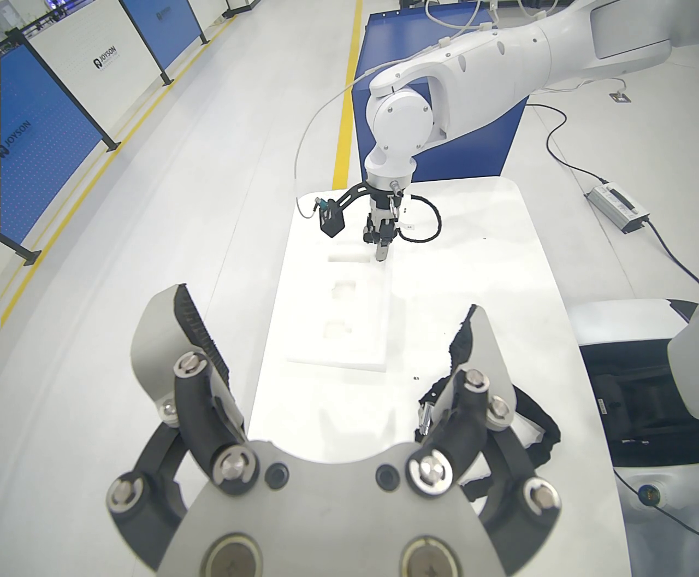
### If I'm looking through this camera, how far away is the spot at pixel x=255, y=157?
About 2.02 meters.

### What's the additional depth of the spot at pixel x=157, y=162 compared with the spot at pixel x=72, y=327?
Around 0.79 meters, I think.

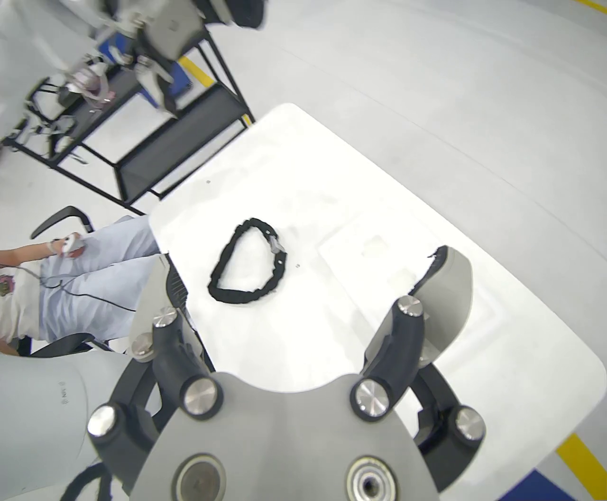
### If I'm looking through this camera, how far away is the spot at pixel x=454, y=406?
About 0.07 meters.

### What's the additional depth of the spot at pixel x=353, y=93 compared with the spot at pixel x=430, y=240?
Around 1.05 meters, I think.

